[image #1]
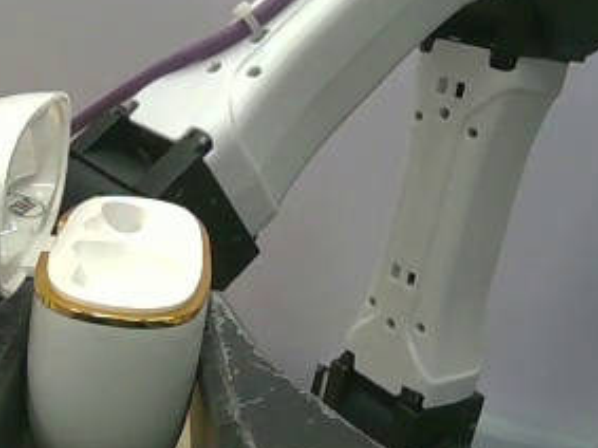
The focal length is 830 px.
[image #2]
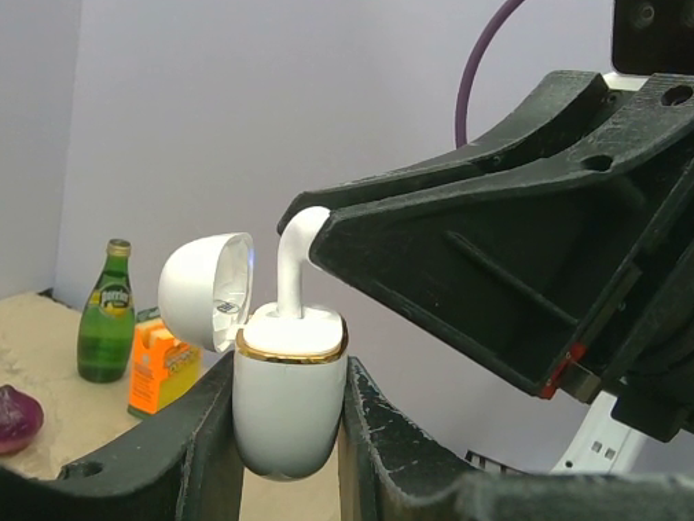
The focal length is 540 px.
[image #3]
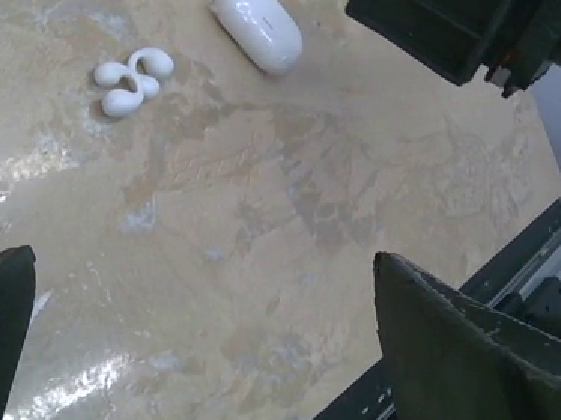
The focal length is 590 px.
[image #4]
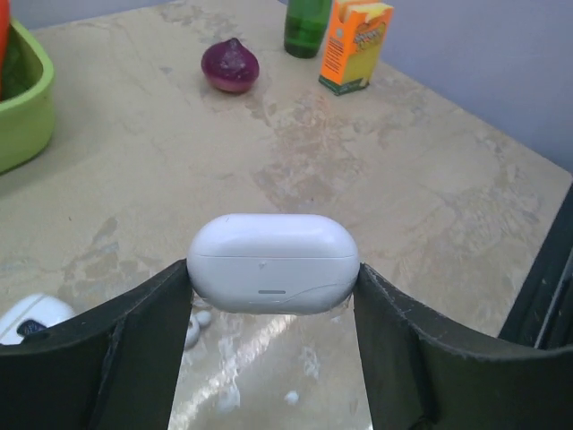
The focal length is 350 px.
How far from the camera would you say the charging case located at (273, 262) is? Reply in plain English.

Somewhere near 5 inches.

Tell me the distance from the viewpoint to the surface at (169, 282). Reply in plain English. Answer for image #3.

The surface at (169, 282) sits about 11 inches away.

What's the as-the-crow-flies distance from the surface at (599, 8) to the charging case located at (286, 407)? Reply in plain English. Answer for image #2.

25 inches

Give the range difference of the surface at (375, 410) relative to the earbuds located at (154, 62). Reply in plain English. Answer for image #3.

3 inches farther.

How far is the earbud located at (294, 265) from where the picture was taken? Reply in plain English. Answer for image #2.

5 inches from the camera.

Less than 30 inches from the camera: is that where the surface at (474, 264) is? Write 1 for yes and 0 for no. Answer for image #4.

1

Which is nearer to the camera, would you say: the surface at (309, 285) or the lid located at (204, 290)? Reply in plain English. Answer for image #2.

The lid located at (204, 290), I think.

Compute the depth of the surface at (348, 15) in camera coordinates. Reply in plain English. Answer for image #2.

I'd say 27 inches.

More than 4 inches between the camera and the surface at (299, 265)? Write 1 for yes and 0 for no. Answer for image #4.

1

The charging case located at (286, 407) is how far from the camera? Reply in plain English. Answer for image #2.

Its depth is about 4 inches.

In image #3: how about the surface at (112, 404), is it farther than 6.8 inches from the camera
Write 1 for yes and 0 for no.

1

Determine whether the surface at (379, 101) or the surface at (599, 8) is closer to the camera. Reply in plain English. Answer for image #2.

It looks like the surface at (599, 8) is nearer.

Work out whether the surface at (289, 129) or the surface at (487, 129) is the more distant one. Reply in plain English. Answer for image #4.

The surface at (487, 129) is the farther one.

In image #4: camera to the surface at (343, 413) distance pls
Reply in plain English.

Depth: 11 inches.

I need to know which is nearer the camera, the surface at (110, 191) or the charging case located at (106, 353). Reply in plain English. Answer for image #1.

It looks like the charging case located at (106, 353) is nearer.

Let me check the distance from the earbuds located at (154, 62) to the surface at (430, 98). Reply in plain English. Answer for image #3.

My estimate is 12 inches.

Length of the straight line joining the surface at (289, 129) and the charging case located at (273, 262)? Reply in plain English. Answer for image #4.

The distance is about 15 inches.

